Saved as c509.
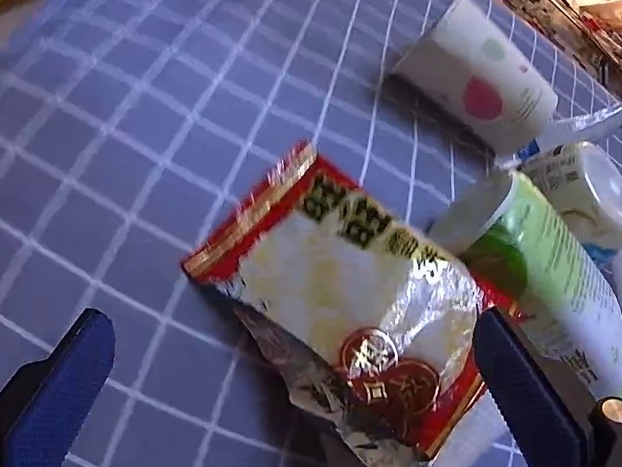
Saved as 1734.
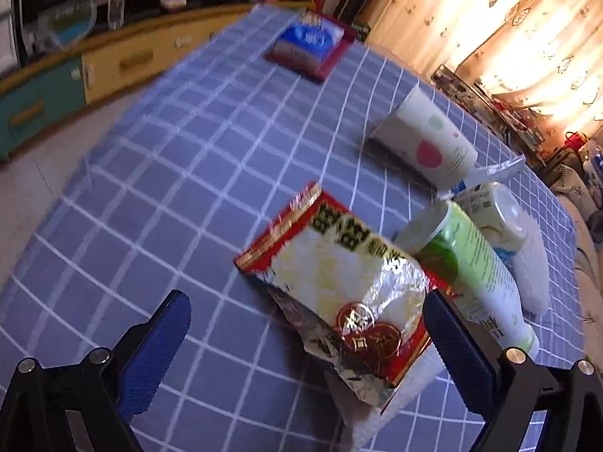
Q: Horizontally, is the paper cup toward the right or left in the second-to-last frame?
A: Right.
